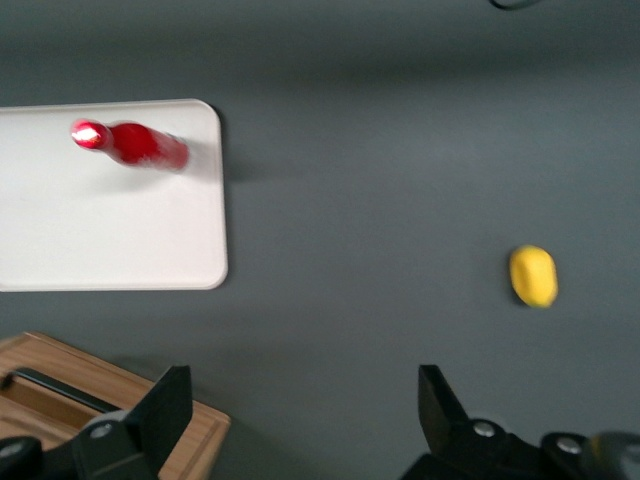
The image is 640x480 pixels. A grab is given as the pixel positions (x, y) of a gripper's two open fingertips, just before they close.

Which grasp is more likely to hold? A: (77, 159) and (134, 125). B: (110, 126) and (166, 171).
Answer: A

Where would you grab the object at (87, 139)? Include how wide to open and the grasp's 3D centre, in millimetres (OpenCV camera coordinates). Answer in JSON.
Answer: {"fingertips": [[80, 157], [125, 117]], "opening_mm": 64, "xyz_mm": [-229, -106, 394]}

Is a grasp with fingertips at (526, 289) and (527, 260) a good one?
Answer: No

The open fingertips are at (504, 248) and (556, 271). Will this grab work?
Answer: Yes

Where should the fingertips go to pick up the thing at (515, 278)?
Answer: [[498, 281], [559, 264]]

